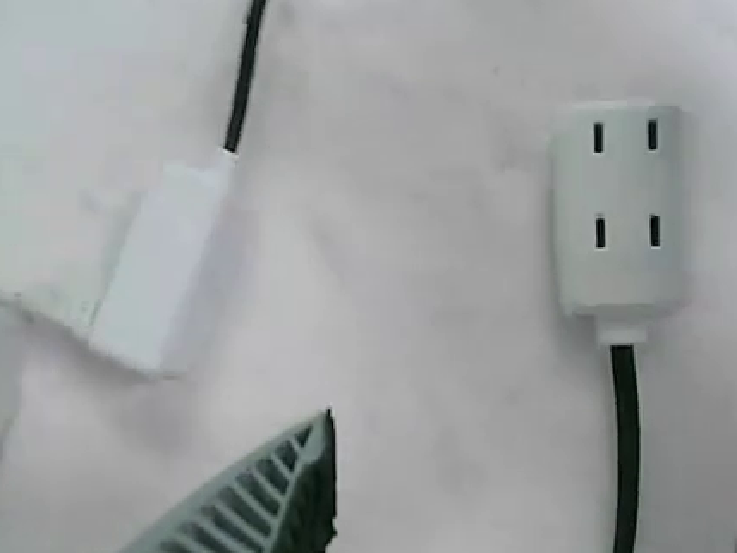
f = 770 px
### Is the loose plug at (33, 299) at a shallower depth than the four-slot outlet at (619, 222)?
no

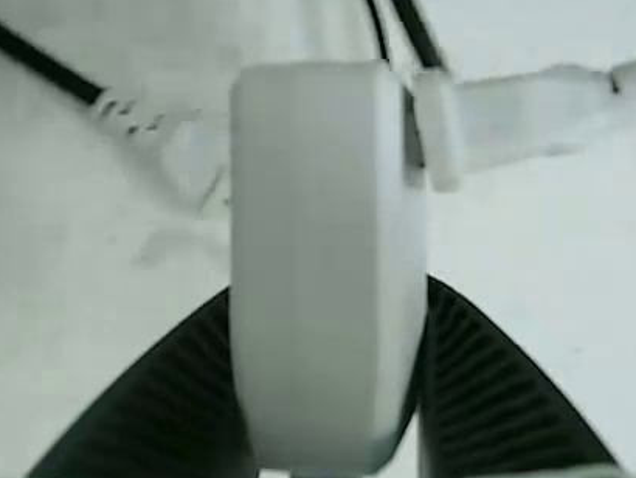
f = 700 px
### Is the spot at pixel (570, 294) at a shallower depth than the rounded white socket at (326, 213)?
no

